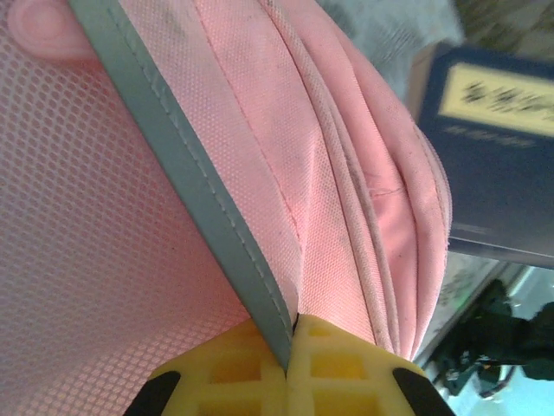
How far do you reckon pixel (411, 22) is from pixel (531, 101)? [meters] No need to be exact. around 0.35 meters
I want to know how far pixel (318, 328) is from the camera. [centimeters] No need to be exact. around 8 centimeters
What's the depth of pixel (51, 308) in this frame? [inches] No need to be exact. around 3 inches
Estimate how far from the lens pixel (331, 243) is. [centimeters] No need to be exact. around 12 centimeters
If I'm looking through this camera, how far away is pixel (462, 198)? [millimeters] around 214 millimeters
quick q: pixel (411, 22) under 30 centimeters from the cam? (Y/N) N
